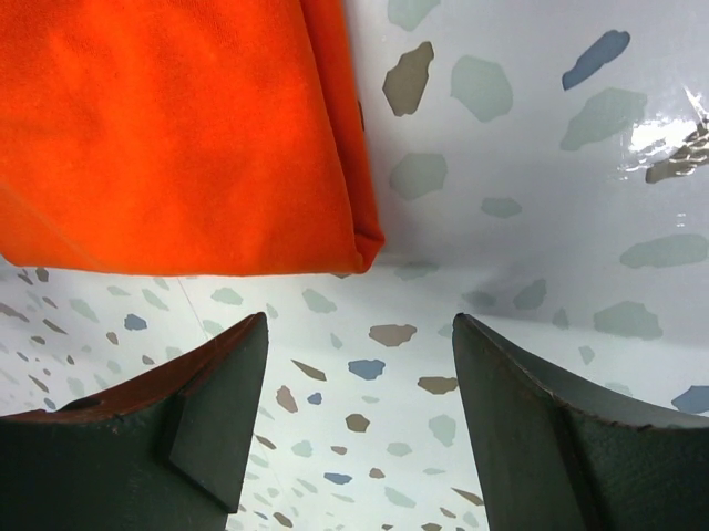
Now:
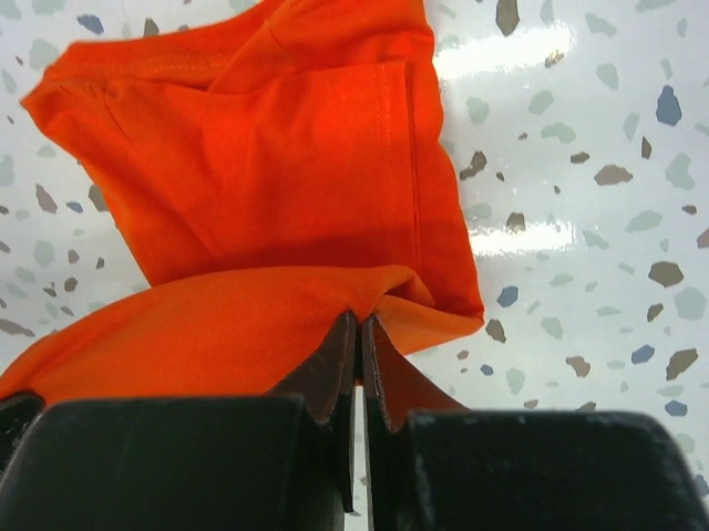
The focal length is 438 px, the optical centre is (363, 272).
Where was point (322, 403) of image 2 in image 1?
on the gripper
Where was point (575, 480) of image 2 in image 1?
on the gripper
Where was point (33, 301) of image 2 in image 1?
[14, 286]
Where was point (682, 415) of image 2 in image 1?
out of view
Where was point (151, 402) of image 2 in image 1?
on the gripper
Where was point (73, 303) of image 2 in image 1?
[53, 295]
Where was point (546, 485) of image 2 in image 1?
on the gripper
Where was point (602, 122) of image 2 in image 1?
out of view
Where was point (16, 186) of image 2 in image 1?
out of view
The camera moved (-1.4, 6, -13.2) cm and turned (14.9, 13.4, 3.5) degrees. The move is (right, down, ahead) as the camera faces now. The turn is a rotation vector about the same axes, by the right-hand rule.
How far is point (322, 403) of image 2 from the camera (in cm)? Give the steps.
Match in image 1: it moves with the camera, so can't triangulate
Depth ≈ 7.5 cm
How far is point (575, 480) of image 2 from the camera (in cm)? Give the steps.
Match in image 1: it moves with the camera, so can't triangulate
Depth ≈ 3.0 cm
